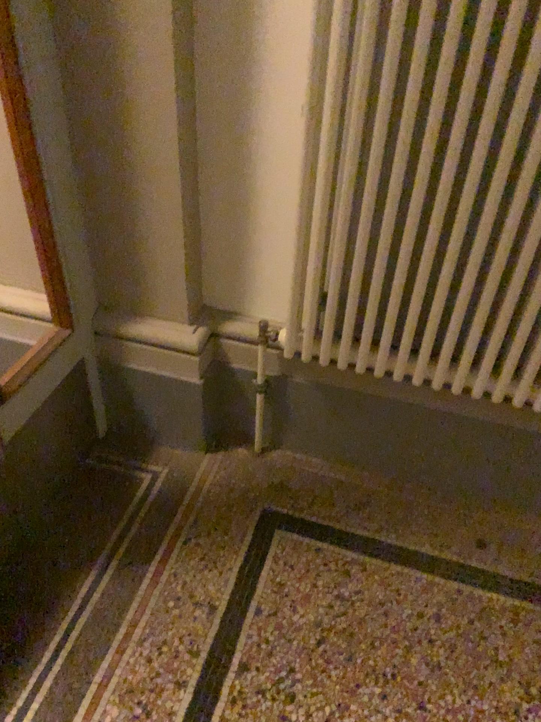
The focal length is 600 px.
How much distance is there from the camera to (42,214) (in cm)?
138

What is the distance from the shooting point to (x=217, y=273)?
1566mm

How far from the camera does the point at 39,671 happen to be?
4.28 ft

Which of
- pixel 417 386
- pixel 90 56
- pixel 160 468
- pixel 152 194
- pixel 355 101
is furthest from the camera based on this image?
pixel 160 468

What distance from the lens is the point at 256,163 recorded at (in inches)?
53.4

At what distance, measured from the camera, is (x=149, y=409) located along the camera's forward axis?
5.65ft

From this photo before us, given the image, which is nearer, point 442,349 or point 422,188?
point 422,188

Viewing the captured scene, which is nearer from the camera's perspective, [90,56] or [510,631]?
[90,56]

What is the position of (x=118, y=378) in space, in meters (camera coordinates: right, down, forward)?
(-0.43, 0.07, 1.70)

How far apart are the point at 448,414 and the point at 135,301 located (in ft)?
2.84

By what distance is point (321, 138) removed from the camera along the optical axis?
1166mm

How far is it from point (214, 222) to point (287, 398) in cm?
53

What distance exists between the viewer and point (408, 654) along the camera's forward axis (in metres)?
1.37

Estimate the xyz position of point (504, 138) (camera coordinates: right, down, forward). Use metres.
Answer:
(0.42, -0.38, 1.07)

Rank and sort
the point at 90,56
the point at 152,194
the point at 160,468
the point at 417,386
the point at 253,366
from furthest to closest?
the point at 160,468 > the point at 253,366 > the point at 417,386 > the point at 152,194 > the point at 90,56

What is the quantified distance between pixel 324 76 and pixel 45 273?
0.81 m

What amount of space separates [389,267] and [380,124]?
352 millimetres

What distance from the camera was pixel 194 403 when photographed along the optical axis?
1648mm

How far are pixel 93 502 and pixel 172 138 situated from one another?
38.8 inches

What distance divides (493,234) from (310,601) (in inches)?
37.3

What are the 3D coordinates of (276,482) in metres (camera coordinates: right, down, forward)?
(0.02, 0.38, 1.75)

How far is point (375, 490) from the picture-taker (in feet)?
5.70

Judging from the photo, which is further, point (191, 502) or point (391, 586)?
point (191, 502)
